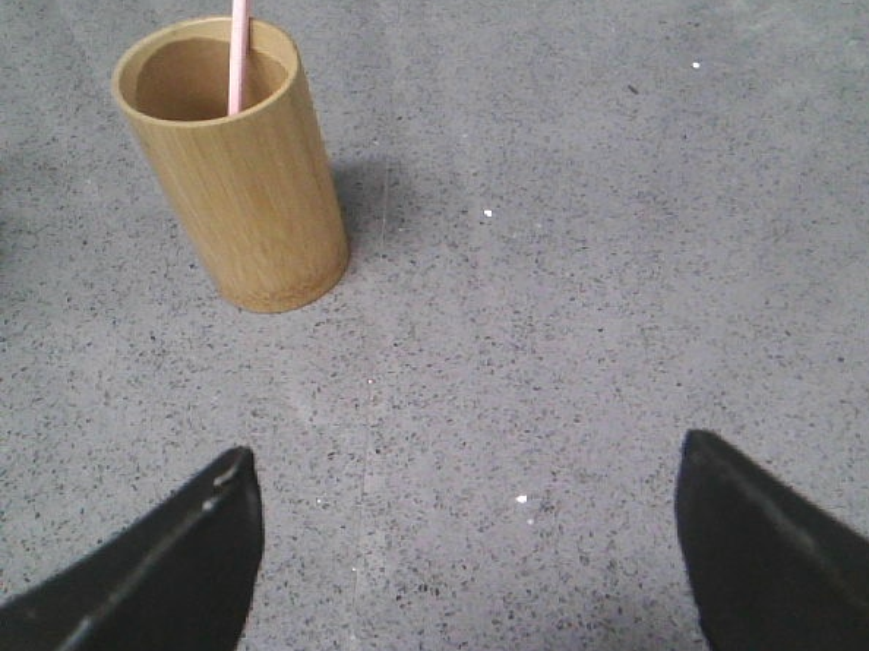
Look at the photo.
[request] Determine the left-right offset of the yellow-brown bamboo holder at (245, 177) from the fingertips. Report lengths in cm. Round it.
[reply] left 10
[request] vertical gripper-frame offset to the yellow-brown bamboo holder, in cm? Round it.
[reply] up 1
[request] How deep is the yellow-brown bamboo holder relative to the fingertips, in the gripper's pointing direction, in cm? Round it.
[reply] 21
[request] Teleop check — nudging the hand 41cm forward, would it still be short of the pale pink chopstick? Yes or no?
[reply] No.
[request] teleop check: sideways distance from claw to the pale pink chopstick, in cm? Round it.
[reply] left 11
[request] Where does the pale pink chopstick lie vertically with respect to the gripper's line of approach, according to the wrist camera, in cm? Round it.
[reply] up 6
